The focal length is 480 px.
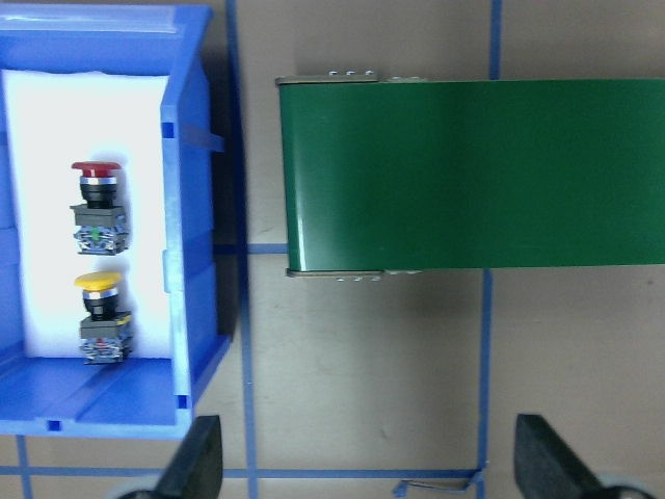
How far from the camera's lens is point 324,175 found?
0.389m

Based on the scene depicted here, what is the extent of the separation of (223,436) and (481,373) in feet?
0.890

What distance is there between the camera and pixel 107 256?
438mm

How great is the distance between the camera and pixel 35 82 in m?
0.416

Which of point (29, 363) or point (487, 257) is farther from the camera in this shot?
point (29, 363)

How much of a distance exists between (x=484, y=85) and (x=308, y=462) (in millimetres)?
398

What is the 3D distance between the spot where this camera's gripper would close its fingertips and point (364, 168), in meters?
0.260

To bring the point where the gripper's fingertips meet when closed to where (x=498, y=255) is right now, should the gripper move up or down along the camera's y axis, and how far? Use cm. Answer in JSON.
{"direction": "up", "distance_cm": 5.4}

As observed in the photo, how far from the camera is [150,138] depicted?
1.386ft

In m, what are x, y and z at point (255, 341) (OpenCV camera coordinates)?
(-0.080, 0.090, 0.482)

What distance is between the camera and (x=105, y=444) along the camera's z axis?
49.8 centimetres

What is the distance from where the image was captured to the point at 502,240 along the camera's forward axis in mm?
398

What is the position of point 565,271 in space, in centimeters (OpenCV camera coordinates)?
(22.6, 2.0, 47.2)

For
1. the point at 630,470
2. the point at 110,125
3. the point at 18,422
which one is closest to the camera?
the point at 18,422

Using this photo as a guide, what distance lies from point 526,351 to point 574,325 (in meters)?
0.054

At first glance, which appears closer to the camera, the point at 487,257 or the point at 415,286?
the point at 487,257

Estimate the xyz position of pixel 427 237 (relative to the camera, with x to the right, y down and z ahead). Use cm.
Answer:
(7.6, -1.2, 39.7)

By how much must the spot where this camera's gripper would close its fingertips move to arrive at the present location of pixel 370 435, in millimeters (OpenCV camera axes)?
(24, 132, 337)

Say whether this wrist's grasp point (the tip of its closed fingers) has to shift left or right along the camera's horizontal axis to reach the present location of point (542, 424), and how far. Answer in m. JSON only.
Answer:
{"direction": "right", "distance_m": 0.046}

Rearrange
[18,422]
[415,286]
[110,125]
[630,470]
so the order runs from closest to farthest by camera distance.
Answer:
1. [18,422]
2. [110,125]
3. [415,286]
4. [630,470]

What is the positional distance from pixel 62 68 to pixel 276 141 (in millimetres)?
191

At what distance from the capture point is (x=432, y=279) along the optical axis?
0.473m

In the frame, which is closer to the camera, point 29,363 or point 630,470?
point 29,363

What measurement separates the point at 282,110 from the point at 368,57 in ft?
0.372

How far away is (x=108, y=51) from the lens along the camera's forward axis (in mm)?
390

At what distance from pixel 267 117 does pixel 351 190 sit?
12.1 cm

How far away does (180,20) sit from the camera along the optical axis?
37.5cm
